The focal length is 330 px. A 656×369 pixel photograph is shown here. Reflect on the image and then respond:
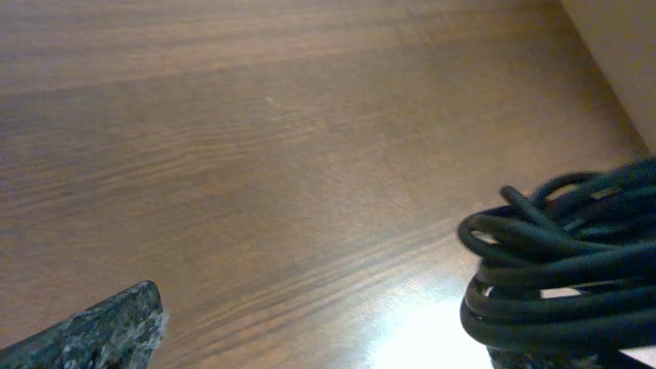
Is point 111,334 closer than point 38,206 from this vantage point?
Yes

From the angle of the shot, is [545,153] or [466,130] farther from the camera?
[545,153]

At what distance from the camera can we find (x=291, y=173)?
353 mm

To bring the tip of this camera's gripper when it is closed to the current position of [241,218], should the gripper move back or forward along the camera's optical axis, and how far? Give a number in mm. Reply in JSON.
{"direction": "forward", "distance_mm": 224}

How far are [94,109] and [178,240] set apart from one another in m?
0.143

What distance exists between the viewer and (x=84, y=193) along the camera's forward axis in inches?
10.95

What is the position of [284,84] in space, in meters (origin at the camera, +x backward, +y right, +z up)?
(-0.383, -0.051, 0.116)

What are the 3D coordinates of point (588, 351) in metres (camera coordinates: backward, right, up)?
(-0.062, 0.049, -0.031)

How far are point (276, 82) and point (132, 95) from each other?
0.480ft

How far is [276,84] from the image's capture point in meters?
0.379

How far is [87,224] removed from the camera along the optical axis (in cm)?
27.2

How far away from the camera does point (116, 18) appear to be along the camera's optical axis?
0.333m

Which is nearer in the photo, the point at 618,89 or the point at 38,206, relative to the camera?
the point at 38,206

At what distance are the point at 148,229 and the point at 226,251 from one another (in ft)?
0.226

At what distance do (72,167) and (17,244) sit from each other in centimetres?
6.9

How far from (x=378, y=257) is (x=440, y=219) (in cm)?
10.0

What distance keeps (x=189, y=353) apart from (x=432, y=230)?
28.2cm

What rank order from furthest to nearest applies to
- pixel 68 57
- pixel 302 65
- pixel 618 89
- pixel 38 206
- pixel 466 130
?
pixel 618 89, pixel 466 130, pixel 302 65, pixel 68 57, pixel 38 206

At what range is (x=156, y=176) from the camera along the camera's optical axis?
0.303 metres

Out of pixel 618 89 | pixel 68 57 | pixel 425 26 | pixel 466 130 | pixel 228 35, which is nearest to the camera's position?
pixel 68 57

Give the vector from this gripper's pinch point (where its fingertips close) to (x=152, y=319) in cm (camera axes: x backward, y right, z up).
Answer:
(0.6, -4.7, -0.2)

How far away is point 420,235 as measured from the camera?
1.275 feet

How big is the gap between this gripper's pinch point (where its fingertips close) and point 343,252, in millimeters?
255

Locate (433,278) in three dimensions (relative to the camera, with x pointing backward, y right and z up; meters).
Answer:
(-0.378, 0.119, -0.106)

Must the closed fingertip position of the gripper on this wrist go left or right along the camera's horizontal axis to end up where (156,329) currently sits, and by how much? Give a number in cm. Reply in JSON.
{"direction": "left", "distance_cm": 4.7}

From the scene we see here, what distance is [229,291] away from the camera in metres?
0.296

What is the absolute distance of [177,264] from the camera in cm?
28.7
